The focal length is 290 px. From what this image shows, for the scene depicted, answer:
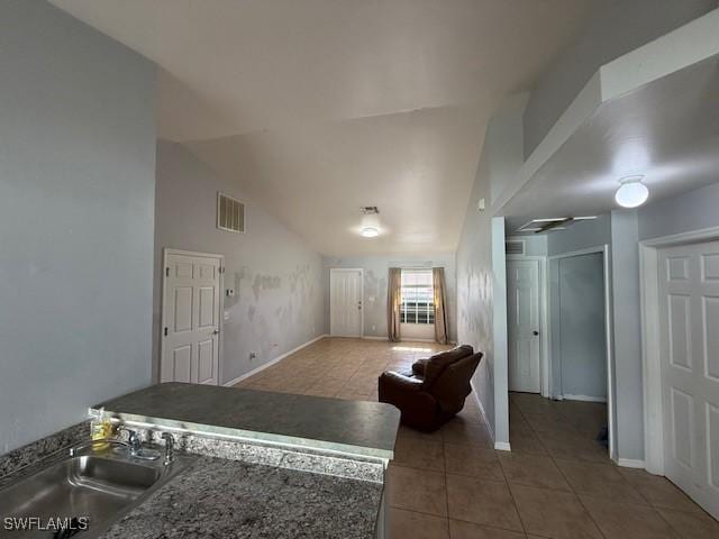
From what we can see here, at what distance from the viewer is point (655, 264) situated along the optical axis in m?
2.27

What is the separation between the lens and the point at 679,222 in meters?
1.99

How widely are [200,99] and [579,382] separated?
5025 mm

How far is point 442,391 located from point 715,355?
1.91 meters

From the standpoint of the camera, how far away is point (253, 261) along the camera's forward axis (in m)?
4.73

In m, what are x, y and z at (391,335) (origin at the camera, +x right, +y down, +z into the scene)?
(0.82, 1.68, 7.33)

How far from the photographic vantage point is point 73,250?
119 cm

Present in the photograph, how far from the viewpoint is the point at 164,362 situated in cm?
316

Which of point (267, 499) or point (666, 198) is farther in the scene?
point (666, 198)

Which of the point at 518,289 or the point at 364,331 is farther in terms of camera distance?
the point at 364,331

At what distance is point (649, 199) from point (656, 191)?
0.76ft

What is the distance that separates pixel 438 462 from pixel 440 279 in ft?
16.8

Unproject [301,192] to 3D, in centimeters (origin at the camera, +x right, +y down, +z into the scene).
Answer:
(-89, -118, 441)

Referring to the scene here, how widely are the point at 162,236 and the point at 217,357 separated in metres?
1.76

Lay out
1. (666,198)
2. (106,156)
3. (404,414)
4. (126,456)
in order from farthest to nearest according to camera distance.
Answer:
(404,414) > (666,198) > (106,156) > (126,456)

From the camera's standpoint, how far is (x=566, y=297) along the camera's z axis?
146 inches

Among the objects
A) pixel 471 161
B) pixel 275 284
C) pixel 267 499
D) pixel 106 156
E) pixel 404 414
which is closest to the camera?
pixel 267 499

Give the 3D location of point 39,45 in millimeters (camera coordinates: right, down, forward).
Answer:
(-1257, -882, 1129)

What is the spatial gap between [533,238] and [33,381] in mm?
4570

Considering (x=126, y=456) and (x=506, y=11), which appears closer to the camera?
(x=126, y=456)

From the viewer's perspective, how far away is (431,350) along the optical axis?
639cm

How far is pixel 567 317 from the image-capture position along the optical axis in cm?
369

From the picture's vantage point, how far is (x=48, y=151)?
44.3 inches
